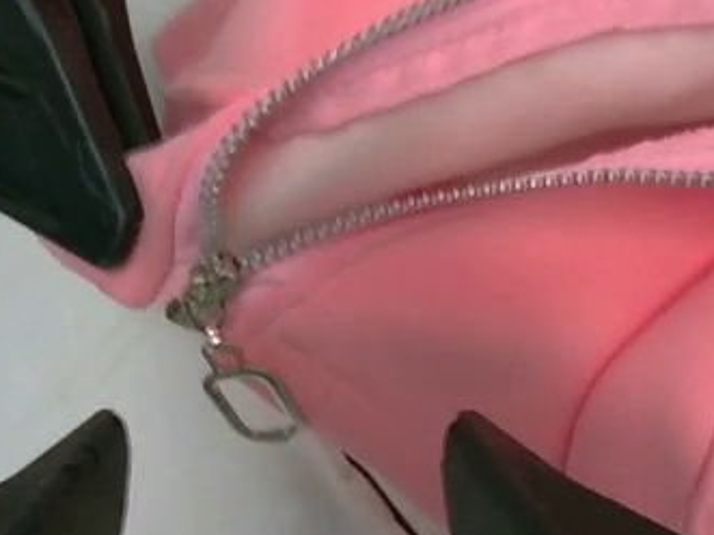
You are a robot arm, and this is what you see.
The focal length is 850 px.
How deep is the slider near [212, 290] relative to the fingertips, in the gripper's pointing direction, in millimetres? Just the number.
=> 29
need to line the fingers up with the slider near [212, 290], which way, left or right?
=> left
